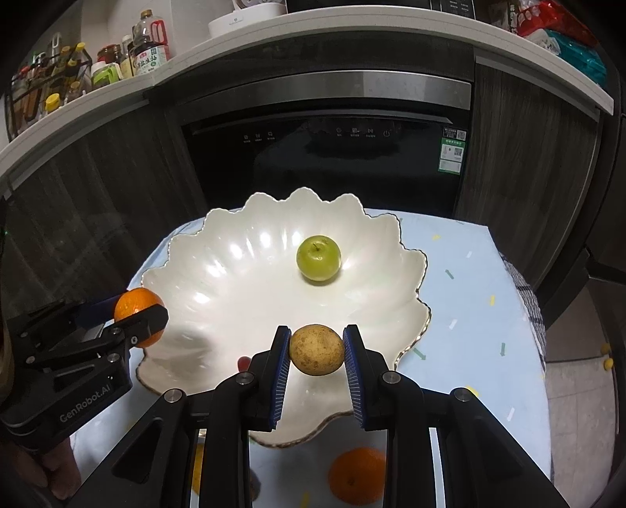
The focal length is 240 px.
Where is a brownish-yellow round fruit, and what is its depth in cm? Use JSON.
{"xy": [316, 350], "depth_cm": 10.2}
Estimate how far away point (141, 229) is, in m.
0.43
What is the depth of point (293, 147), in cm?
41.7
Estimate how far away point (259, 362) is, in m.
0.09
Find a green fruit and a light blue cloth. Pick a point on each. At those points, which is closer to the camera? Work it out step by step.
Green fruit: pixel (318, 258), depth: about 24.2 cm
Light blue cloth: pixel (479, 313), depth: about 21.6 cm
Comparison: 21.6 < 24.2
Closer to the camera: light blue cloth
